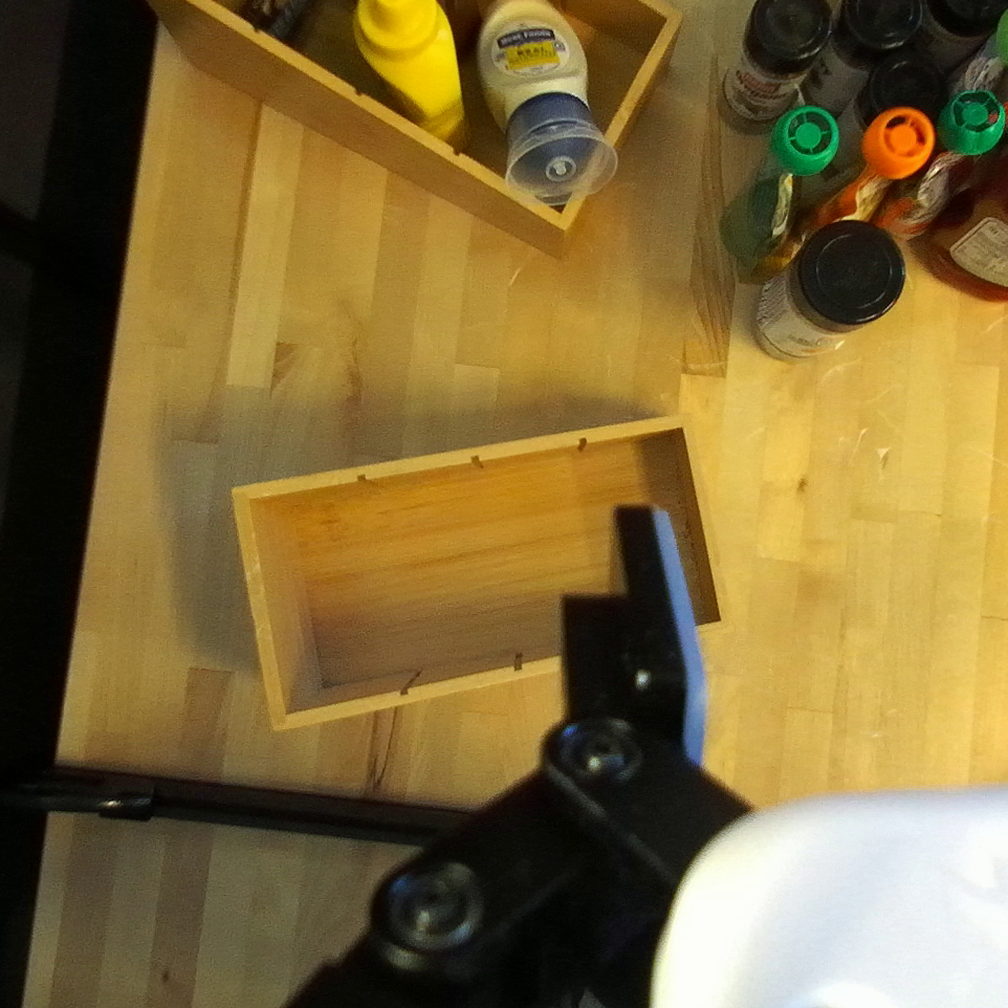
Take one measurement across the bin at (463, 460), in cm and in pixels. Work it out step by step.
True size ≈ 26.3 cm
Edge pixels: (251, 610), (703, 533)
Size in the image = √((703 - 251)² + (610 - 533)²) = 459 px
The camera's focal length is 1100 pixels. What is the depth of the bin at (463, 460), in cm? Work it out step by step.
Distance from the camera = focal length · true size / size in the image = 1100 · 26.3 / 459 = 63.0 cm
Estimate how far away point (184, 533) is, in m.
0.68
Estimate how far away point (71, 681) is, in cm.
67.5
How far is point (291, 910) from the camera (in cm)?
66.6
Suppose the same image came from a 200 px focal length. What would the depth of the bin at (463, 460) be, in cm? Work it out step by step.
Distance from the camera = focal length · true size / size in the image = 200 · 26.3 / 459 = 11.5 cm
